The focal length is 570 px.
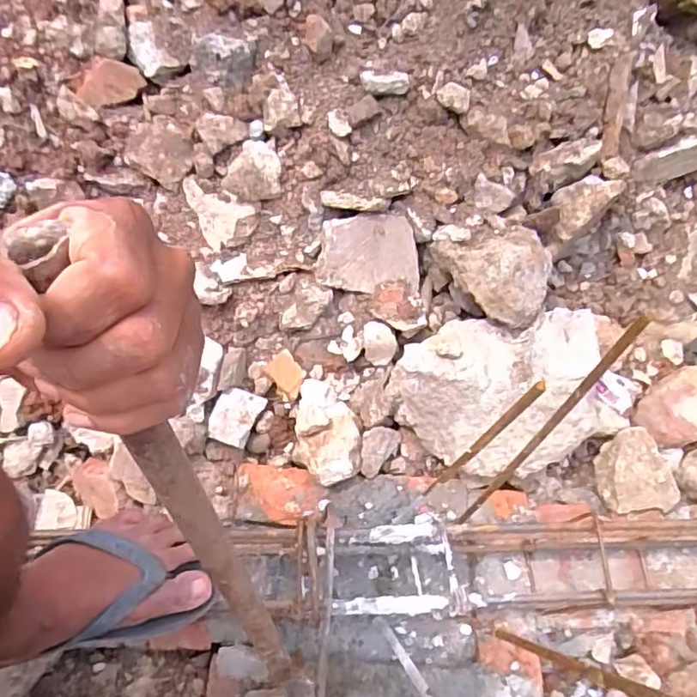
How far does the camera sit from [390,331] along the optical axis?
2.517ft

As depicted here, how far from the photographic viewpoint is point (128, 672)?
0.710 meters

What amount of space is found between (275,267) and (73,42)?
400 mm

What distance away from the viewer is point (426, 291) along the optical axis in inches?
32.55

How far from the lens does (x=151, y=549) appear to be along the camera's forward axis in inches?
20.95

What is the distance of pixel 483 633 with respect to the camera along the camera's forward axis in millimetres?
721

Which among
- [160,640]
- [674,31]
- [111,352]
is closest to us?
[111,352]

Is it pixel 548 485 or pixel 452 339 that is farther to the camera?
pixel 548 485

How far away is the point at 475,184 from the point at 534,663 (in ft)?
1.994

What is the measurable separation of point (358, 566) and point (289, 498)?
5.06 inches

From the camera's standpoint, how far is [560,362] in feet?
2.332

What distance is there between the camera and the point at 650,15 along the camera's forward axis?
0.727m

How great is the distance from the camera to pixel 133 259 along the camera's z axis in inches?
7.22

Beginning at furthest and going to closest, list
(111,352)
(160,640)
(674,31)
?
(674,31) > (160,640) > (111,352)

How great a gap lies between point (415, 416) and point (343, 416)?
98 mm

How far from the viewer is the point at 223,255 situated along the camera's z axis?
30.61 inches

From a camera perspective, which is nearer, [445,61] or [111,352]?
[111,352]

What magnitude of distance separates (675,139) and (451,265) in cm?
34.3

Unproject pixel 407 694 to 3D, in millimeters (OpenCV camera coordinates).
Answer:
(70, 413, 684)

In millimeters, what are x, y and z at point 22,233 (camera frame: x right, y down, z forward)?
(-113, -40, 200)

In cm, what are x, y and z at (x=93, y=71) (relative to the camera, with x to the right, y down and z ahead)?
(-34.3, -37.2, 77.1)

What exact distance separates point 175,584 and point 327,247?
1.478 feet
